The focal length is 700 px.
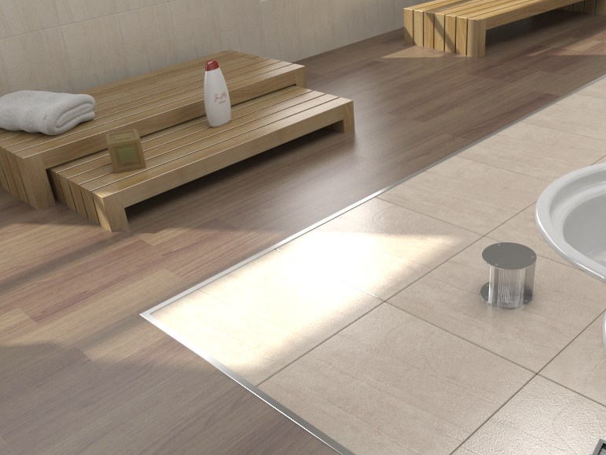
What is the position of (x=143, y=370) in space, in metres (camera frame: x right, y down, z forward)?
(-0.42, 0.38, 1.85)

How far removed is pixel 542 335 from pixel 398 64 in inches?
107

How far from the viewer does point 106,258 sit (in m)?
2.40

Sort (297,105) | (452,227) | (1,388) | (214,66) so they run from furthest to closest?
(297,105), (214,66), (452,227), (1,388)

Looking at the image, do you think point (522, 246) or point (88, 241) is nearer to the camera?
point (522, 246)

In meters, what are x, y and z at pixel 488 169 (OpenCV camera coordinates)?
(0.74, -0.23, 2.77)

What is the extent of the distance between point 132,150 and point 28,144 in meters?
0.46

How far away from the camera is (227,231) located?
2.50 metres

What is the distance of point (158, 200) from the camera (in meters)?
2.78

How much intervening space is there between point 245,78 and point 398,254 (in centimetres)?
152

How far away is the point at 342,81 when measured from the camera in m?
3.99

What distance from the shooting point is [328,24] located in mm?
4554

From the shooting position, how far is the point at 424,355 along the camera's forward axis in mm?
1789

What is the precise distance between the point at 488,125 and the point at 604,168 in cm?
67

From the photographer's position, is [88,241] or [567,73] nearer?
[88,241]

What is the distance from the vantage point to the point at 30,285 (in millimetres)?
2287

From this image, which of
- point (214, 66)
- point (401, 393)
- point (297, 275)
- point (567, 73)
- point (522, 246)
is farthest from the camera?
point (567, 73)

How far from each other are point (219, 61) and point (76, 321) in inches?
79.4

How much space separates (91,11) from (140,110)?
29.1 inches

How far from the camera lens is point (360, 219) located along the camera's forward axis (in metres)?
2.49

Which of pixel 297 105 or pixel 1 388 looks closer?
pixel 1 388

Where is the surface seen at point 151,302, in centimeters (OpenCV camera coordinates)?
(-46, 23, 214)

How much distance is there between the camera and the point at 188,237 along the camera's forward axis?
2.49m
